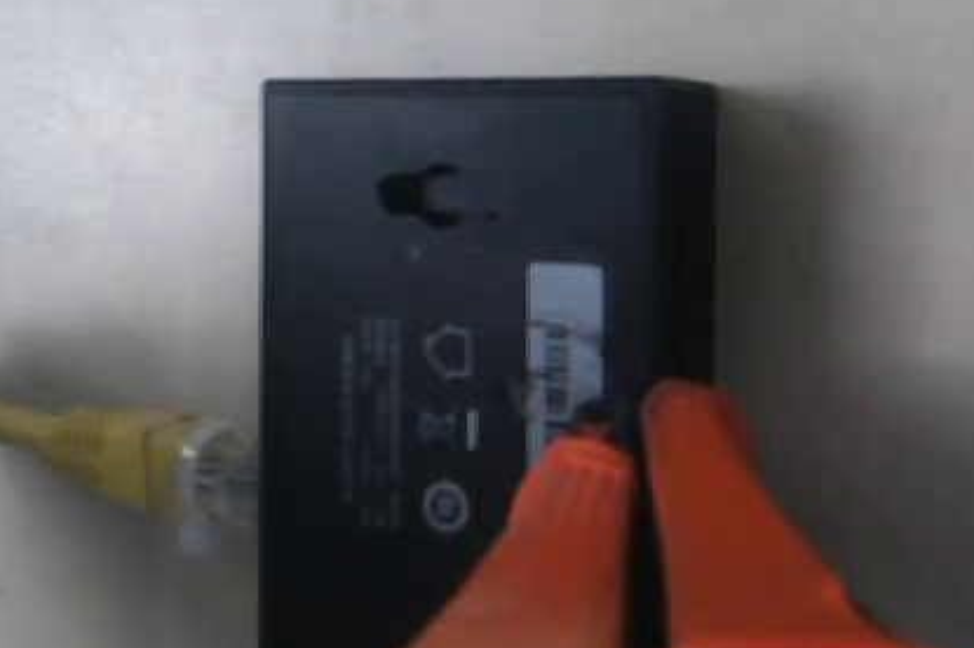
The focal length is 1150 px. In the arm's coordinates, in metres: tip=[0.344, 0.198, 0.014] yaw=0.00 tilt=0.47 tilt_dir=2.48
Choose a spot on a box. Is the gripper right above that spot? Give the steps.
Box: at (423, 369)
Where the gripper would land: (718, 436)
Offset right in the picture ≈ -0.026 m
Offset up in the picture ≈ 0.011 m
Picture right, in the arm's axes = (cos(yaw), sin(yaw)) = (cos(0.00), sin(0.00)) = (1.000, 0.000)
Picture up, in the arm's axes = (-sin(yaw), cos(yaw)) = (0.000, 1.000)
Move = offset right × picture right + offset up × picture up = -0.026 × (1.000, 0.000) + 0.011 × (0.000, 1.000) = (-0.026, 0.011) m
Goal = tip + move = (0.344, 0.198) + (-0.026, 0.011) = (0.318, 0.209) m
Distance to move = √((-0.026)² + 0.011²) = 0.028 m
Lined up (within 0.02 m)? 0.028 ≥ 0.02, so no
